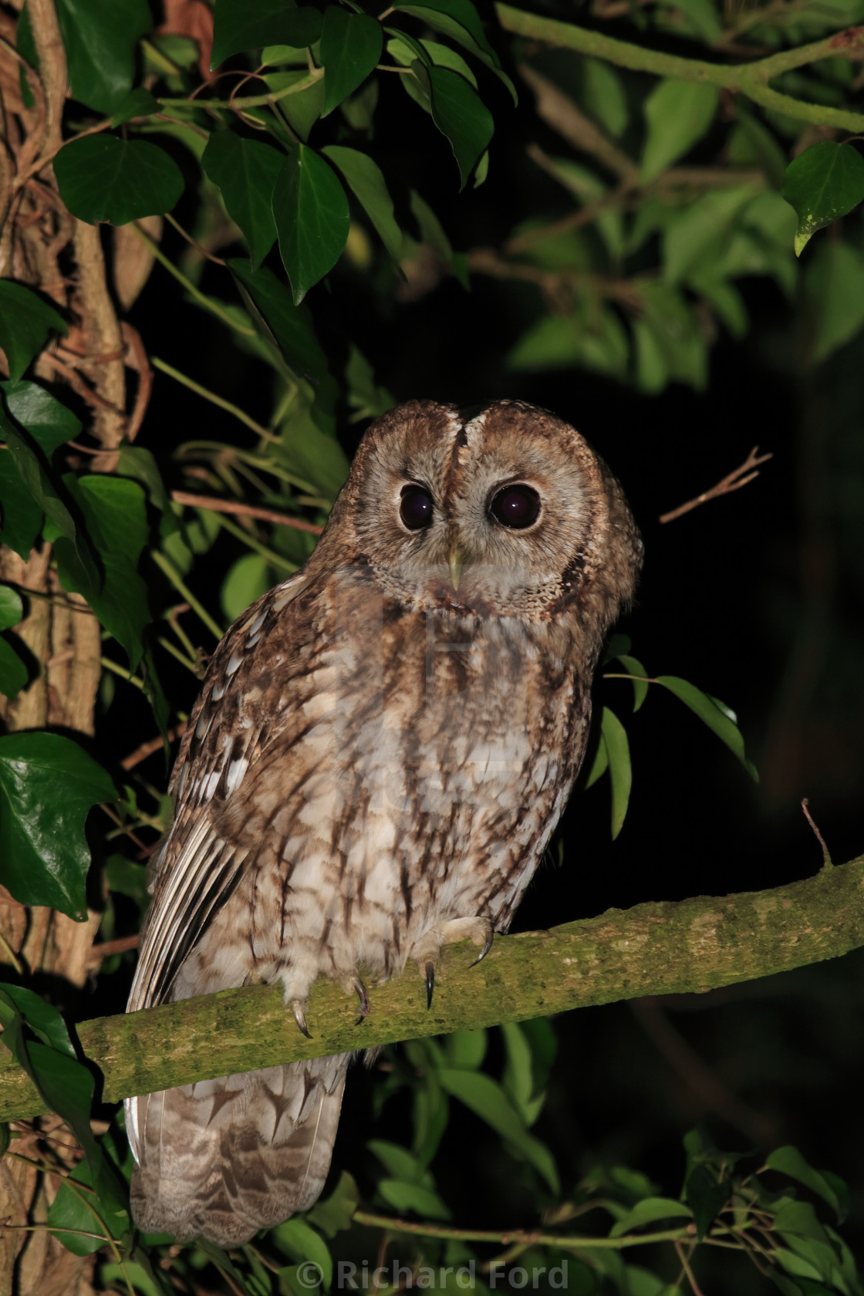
Input: What's the overall length of the tawny owl at 373,770 in cm? No need to be exact. Say it as you would aloud.
Output: thirty-five centimetres
Input: width of the tawny owl at 373,770 in cm? No need to be exact. Say it as you would aloud.
Output: fifteen centimetres
Input: What's the distance from my viewpoint to the tawny owl at 373,770 in cm? No need to be exact. Say it as you would aloud.
Output: sixty-eight centimetres
